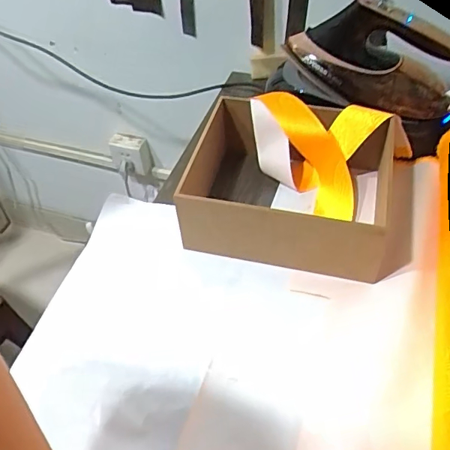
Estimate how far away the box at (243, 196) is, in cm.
64.0
